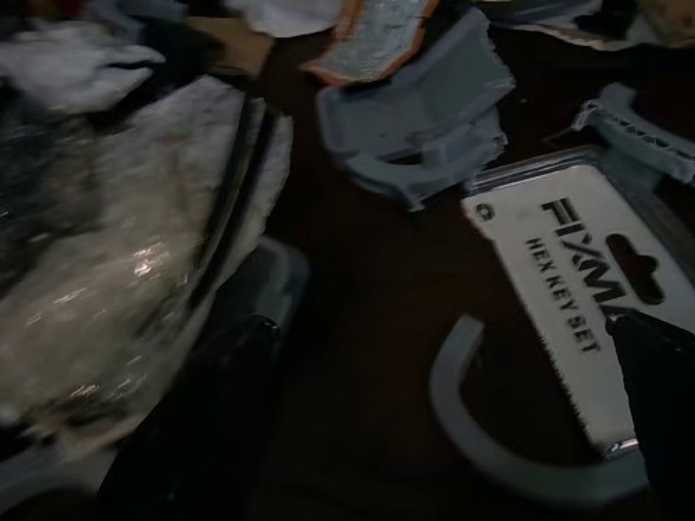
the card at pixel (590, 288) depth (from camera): 17 cm
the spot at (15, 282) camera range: 15 cm
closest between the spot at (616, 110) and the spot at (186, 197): the spot at (186, 197)
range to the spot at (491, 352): 17 cm
